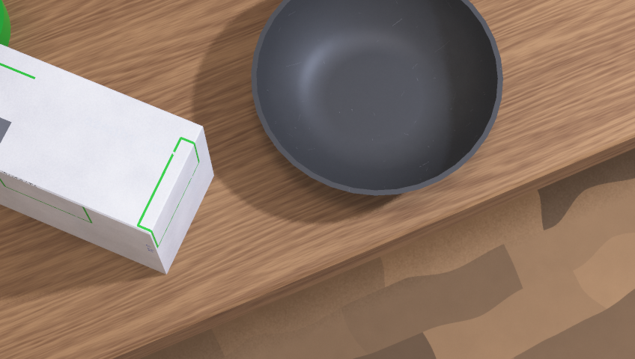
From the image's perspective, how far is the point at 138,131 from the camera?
0.72 meters

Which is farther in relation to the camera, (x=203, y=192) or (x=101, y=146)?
(x=203, y=192)

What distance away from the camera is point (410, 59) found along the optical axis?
0.82 meters

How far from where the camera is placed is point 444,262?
1547 mm

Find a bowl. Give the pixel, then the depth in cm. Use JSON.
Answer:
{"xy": [377, 90], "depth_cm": 81.2}

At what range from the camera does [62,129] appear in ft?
2.37

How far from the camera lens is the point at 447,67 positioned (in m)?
0.81

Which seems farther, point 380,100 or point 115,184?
point 380,100

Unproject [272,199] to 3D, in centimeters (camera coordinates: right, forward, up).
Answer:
(-2.6, 79.5, -1.1)

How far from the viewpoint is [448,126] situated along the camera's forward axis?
799mm

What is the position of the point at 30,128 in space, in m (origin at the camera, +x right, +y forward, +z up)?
(-0.149, 0.722, 0.027)

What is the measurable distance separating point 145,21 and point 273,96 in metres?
0.10

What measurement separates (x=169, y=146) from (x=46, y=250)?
0.12 metres

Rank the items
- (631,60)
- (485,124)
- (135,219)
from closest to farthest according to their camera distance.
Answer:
1. (135,219)
2. (485,124)
3. (631,60)

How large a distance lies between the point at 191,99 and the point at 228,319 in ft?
0.43

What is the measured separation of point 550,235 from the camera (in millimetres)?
1557

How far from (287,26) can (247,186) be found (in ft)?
0.31

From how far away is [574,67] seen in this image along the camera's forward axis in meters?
0.82
